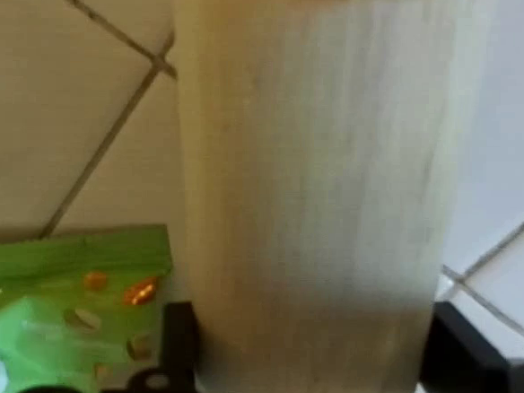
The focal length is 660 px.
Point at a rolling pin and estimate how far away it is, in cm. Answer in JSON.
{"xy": [334, 18], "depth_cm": 10.3}
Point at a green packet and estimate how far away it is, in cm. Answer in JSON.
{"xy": [43, 302], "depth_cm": 20.9}
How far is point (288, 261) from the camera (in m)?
0.128
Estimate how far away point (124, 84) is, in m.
0.186
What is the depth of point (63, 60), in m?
0.185
